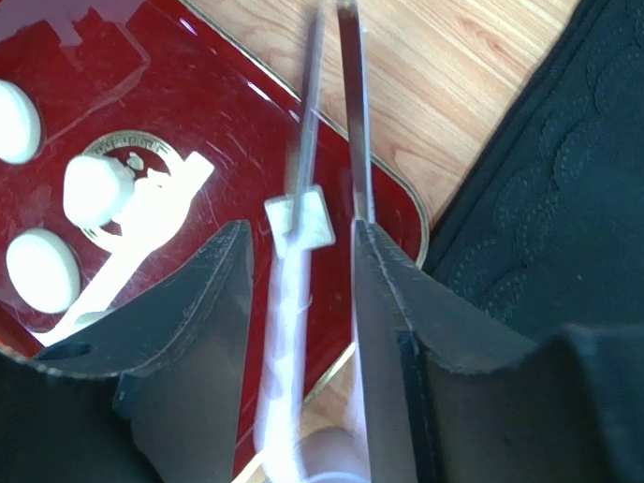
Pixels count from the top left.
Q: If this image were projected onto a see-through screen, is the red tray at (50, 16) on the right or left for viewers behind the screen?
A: Right.
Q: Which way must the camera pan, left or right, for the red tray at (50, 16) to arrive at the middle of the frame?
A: Left.
